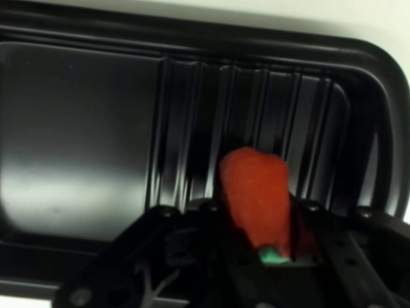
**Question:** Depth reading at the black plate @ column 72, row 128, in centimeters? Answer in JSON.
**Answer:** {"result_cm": 17.5}

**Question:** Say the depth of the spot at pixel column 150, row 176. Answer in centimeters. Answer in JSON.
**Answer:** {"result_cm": 18.3}

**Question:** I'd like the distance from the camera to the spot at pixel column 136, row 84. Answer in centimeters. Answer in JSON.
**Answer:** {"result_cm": 17.0}

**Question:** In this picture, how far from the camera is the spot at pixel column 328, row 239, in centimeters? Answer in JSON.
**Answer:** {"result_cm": 10.1}

